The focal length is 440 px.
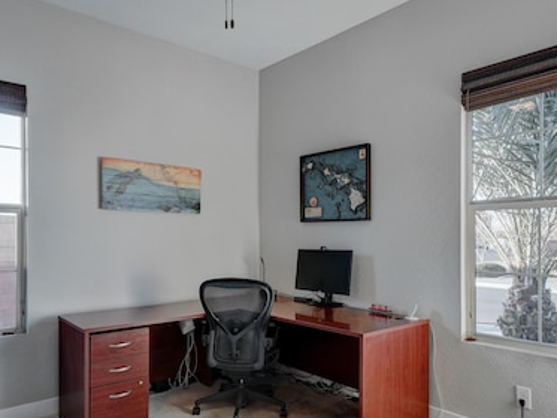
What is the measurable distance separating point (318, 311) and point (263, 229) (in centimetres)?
123

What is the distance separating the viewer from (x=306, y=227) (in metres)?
3.77

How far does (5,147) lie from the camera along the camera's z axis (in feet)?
9.47

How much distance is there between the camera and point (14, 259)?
287cm

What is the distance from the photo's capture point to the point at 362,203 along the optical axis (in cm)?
331

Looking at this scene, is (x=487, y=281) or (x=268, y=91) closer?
(x=487, y=281)

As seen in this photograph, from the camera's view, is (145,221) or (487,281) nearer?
(487,281)

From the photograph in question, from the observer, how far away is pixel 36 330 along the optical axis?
9.43ft

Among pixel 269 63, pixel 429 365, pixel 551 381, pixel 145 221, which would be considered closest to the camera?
pixel 551 381

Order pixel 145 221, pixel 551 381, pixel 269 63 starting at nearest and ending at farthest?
pixel 551 381 → pixel 145 221 → pixel 269 63

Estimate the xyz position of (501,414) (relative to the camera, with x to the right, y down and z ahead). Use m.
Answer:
(1.31, 1.21, 2.51)

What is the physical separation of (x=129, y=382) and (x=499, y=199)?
254cm

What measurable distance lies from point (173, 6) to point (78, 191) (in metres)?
1.46

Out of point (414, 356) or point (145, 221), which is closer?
point (414, 356)

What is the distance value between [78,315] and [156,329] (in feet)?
2.13

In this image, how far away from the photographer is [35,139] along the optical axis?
296cm

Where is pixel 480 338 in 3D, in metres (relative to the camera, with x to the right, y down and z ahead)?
(1.26, 0.82, 2.71)

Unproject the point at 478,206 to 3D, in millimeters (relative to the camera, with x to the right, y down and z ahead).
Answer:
(1255, -5, 2777)

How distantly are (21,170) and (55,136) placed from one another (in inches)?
12.9

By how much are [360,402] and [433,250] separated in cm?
111

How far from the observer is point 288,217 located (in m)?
3.94

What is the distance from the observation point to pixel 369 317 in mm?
2962

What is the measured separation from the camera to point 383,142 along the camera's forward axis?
10.6 feet
